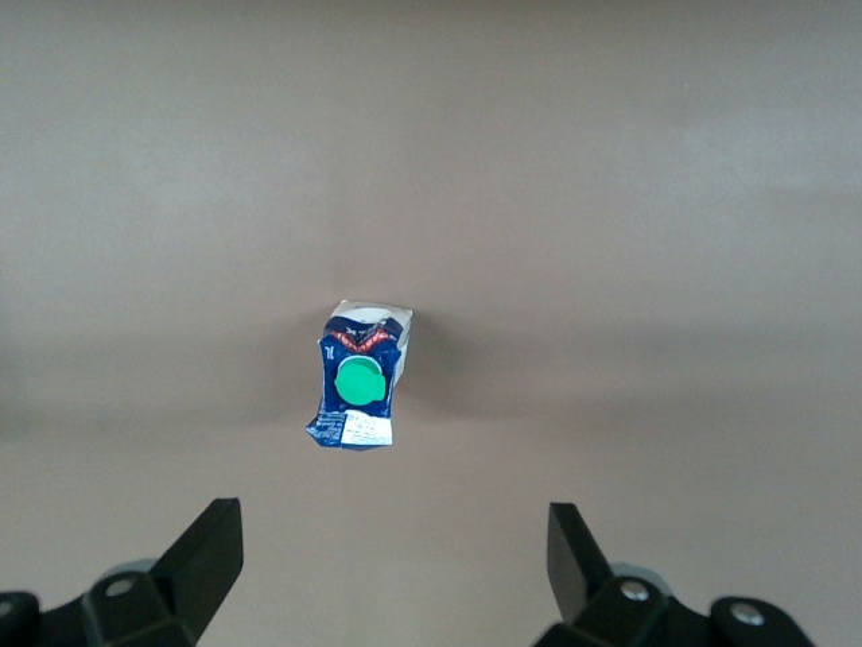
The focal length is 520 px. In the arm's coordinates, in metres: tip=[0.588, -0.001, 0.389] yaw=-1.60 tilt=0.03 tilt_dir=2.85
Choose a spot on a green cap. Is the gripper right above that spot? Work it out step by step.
Green cap: at (360, 383)
Spot straight below the gripper: (423, 330)
Error right in the image ~ -0.040 m
Error up in the image ~ -0.006 m
Image right, in the arm's axes = (cos(yaw), sin(yaw)) = (cos(-1.60), sin(-1.60)) = (-0.029, -1.000)
Image up, in the arm's axes = (-sin(yaw), cos(yaw)) = (1.000, -0.029)
Move = error right * image right + error up * image up = -0.040 * (-0.029, -1.000) + (-0.006) * (1.000, -0.029) = (-0.005, 0.040) m
New position = tip + move = (0.588, -0.001) + (-0.005, 0.040) = (0.583, 0.039) m
Distance to move = sqrt((-0.005)**2 + 0.040**2) = 0.040 m
Lined up (within 0.02 m)? 0.040 >= 0.02, so no
